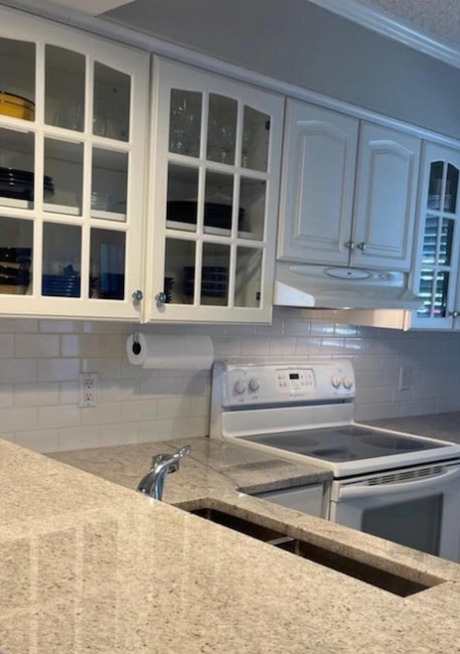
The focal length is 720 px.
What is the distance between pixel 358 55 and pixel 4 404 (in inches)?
67.9

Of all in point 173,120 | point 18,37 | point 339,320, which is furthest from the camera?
point 339,320

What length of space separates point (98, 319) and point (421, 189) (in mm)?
1559

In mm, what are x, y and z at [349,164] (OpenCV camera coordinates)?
(435, -589, 2656)

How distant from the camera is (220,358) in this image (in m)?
2.76

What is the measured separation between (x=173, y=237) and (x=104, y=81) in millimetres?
465

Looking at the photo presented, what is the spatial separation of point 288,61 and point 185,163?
542 millimetres

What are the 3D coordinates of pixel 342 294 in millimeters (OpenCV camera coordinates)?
(410, -116, 2631)

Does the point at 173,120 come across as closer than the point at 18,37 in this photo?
No

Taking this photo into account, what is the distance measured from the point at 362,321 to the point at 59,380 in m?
1.27

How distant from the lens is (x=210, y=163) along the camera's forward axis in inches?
89.3

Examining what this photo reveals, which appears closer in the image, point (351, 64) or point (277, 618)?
point (277, 618)

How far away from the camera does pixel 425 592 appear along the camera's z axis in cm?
126

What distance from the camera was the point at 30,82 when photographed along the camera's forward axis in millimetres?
1866

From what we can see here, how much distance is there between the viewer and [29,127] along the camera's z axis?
187 cm

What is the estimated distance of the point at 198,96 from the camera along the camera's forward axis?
2219 millimetres

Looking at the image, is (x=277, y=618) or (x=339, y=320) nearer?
(x=277, y=618)

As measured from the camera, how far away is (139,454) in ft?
7.85

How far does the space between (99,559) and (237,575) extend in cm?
21

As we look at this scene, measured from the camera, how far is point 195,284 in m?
2.25

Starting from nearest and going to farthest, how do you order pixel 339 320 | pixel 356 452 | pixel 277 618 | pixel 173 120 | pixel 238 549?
pixel 277 618 < pixel 238 549 < pixel 173 120 < pixel 356 452 < pixel 339 320

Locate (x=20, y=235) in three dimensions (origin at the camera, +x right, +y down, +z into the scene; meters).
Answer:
(-0.54, -0.23, 1.87)

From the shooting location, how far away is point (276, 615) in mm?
912
